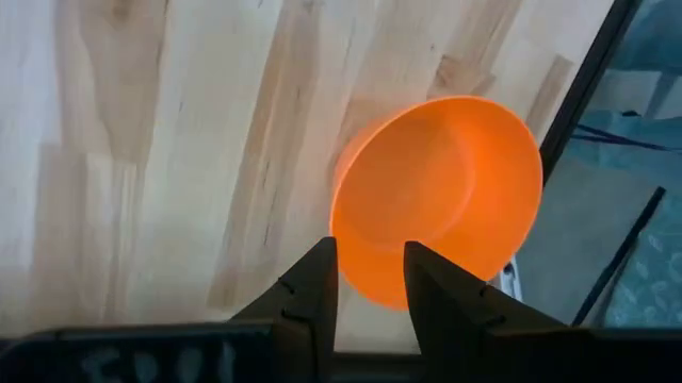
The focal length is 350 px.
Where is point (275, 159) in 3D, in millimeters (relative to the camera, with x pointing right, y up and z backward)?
(-37, 19, -188)

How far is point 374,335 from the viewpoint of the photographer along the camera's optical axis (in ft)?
0.858

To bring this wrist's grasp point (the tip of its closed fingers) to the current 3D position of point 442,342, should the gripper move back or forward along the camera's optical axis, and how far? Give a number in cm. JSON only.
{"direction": "back", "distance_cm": 3.4}

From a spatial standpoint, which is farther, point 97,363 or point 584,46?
point 584,46

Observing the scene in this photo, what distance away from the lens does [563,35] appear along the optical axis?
0.208 m

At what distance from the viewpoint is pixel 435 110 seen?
0.610ft

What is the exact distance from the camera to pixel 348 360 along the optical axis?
258mm

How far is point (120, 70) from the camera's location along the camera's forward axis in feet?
0.499

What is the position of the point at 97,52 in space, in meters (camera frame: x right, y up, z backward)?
(-0.106, 0.061, -0.147)

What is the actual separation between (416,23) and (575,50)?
0.372 feet

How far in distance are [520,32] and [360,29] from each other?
0.099 meters

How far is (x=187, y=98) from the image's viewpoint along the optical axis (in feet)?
0.538

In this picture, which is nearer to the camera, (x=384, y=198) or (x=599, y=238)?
(x=384, y=198)

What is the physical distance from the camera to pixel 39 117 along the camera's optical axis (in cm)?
15.0

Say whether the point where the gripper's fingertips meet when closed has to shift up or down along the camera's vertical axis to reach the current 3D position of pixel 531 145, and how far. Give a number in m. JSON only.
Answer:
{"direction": "up", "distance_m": 0.044}

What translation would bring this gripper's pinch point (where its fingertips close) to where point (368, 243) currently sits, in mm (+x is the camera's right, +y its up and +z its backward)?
(5, -11, -103)

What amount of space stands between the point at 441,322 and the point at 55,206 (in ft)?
0.612

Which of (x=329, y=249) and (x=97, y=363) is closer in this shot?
(x=97, y=363)

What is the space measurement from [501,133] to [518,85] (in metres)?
0.058

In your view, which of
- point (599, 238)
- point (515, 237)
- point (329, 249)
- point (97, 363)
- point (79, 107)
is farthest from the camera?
point (599, 238)

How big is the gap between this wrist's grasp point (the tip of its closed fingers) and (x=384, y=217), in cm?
10.6

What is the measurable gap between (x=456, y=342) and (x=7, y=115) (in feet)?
0.641

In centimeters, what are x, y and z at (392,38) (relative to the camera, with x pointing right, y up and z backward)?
(2.5, 8.2, -18.1)

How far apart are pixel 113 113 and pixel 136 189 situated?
0.039 m

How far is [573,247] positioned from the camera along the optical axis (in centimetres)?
149.1

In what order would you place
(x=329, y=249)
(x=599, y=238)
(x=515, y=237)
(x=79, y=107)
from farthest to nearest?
(x=599, y=238) → (x=515, y=237) → (x=79, y=107) → (x=329, y=249)

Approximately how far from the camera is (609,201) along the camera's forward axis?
1.428 metres
